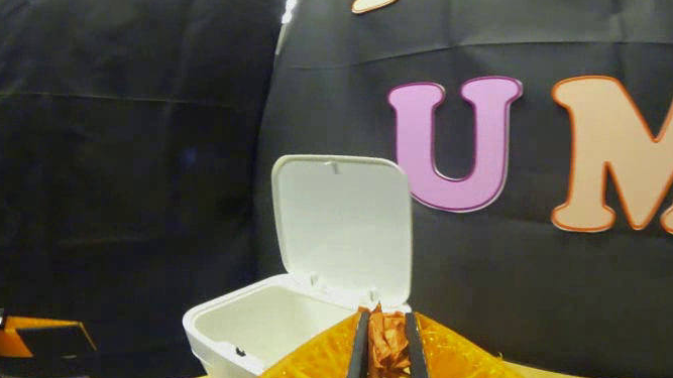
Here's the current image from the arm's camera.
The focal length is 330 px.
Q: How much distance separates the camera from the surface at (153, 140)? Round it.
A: 85 centimeters, roughly.
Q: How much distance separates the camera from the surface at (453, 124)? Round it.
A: 62 centimeters, roughly.
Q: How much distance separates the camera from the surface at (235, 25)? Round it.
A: 94 centimeters, roughly.
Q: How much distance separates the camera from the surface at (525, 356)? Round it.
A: 51 centimeters, roughly.
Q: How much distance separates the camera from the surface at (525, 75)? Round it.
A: 50 centimeters, roughly.
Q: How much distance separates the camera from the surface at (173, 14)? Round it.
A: 82 centimeters, roughly.
